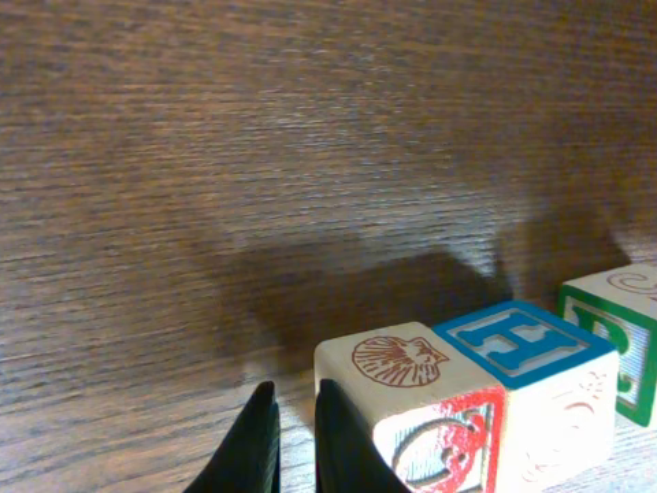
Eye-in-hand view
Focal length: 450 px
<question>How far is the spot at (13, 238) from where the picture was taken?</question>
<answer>roughly 79 millimeters</answer>
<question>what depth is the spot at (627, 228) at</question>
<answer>roughly 138 millimeters</answer>
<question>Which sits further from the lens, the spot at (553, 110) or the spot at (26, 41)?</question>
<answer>the spot at (553, 110)</answer>
